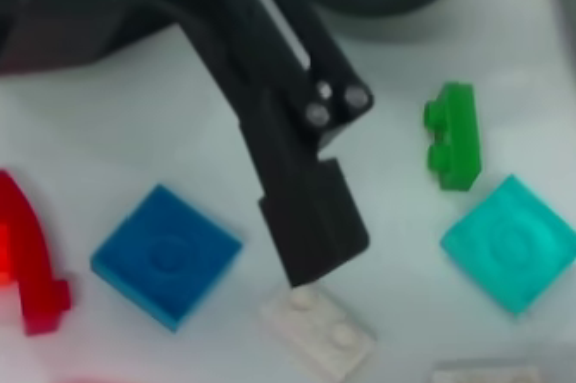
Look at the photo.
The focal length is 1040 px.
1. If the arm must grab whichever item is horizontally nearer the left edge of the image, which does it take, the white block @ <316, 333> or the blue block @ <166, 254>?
the blue block
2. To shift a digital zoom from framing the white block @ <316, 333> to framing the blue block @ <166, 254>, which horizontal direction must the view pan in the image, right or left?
left
